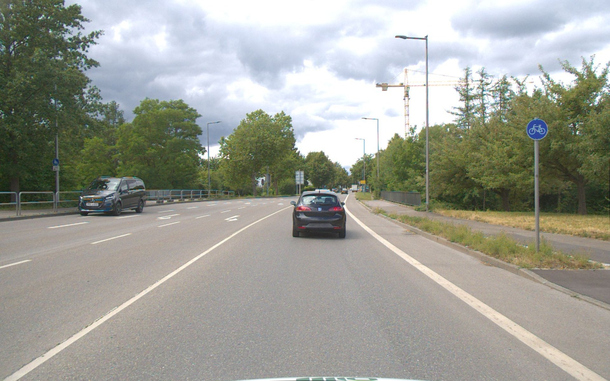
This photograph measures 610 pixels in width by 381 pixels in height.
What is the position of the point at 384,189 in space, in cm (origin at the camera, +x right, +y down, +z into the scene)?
(860, 25, 5885)

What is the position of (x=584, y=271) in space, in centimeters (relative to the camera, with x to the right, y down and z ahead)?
(481, 141, 901)

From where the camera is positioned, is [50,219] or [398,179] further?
[398,179]

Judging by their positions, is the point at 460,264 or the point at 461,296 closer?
the point at 461,296

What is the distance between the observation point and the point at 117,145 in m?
55.9

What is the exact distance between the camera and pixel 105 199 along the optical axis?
26.1 metres

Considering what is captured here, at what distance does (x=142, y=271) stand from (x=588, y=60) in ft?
74.9

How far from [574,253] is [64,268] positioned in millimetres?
9880

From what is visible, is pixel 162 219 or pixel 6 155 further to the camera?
pixel 6 155

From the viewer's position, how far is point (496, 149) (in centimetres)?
2508

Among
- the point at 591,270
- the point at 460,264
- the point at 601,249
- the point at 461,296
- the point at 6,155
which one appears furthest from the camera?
the point at 6,155

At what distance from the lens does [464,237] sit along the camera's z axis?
14.0 meters

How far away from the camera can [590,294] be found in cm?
743

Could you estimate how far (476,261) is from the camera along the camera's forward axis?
10986mm

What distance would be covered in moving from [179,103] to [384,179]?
87.4ft

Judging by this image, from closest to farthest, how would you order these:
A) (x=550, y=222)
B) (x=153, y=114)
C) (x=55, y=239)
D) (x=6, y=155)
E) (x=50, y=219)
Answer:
(x=55, y=239) < (x=550, y=222) < (x=50, y=219) < (x=6, y=155) < (x=153, y=114)

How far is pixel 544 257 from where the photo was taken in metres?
9.90

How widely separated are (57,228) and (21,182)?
65.2 ft

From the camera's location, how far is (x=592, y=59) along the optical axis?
77.7 ft

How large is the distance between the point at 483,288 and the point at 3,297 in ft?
22.6

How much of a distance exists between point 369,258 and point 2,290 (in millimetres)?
6905

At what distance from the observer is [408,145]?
61187 millimetres

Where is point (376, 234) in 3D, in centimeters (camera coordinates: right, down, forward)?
(220, 150, 1712)
